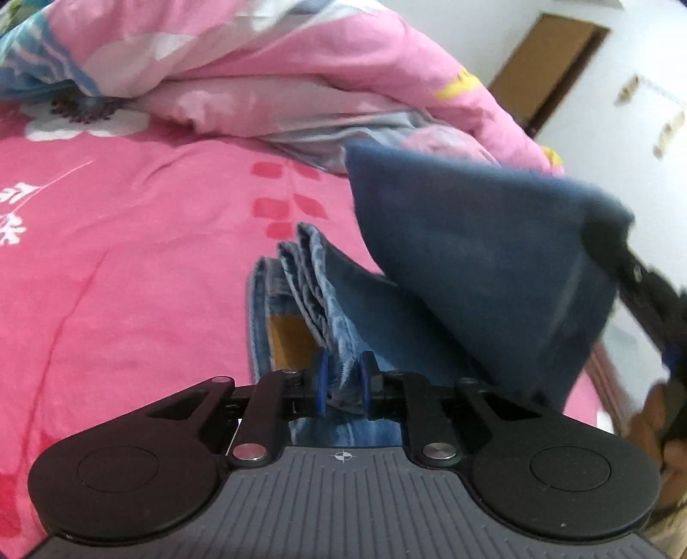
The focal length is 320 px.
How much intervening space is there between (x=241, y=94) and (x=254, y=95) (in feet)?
0.057

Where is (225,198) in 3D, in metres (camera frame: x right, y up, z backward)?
(-0.127, 0.089, -0.318)

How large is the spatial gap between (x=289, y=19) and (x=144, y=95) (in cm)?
21.6

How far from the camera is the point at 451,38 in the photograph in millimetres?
1904

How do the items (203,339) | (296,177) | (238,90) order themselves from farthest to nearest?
(296,177)
(238,90)
(203,339)

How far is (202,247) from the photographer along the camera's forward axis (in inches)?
9.85

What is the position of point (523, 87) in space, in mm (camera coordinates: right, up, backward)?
(1331, 1453, -1806)

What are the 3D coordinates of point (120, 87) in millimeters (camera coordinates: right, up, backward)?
(-276, 240, -268)

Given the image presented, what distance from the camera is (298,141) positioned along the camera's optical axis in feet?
1.438

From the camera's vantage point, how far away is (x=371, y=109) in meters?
0.446

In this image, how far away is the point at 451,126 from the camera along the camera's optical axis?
543 millimetres

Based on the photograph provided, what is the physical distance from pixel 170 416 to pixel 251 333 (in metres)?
0.142

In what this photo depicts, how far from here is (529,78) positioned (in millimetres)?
1754

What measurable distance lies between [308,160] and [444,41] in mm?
2406

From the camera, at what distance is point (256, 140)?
1.410 ft

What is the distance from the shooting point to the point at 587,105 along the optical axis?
1373mm

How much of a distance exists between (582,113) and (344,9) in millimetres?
2006

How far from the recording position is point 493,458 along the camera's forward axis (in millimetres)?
58

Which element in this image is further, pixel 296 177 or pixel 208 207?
pixel 296 177

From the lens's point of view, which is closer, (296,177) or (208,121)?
(208,121)

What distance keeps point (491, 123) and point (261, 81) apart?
490mm

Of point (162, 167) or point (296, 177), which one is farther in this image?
point (296, 177)

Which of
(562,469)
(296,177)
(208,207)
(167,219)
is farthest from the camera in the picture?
(296,177)
